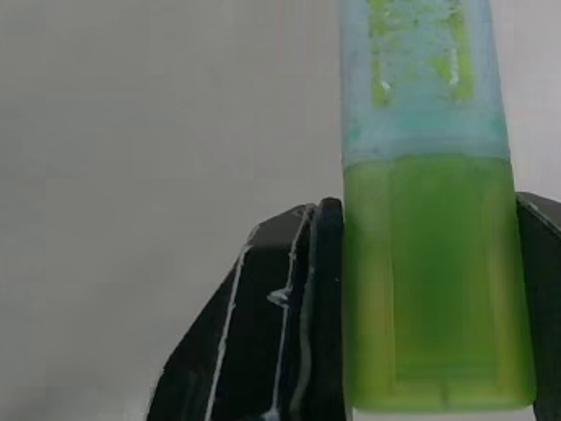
(1) Looking at this photo, what's the depth of the point at (262, 306)? Answer in a sentence.
Solution: The estimated depth of the point at (262, 306) from the camera is 2.7 in.
(2) The point at (441, 377) — depth? Answer in a sentence.
Solution: The z-distance from the camera to the point at (441, 377) is 3.2 in.
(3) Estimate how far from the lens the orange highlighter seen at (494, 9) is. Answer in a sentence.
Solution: The camera can't see the orange highlighter from here.
(4) How far is the chunky light-green plastic highlighter seen at (430, 153) from me, looking through this camera? Answer in a sentence.
Solution: The z-distance from the camera to the chunky light-green plastic highlighter seen at (430, 153) is 3.5 in.
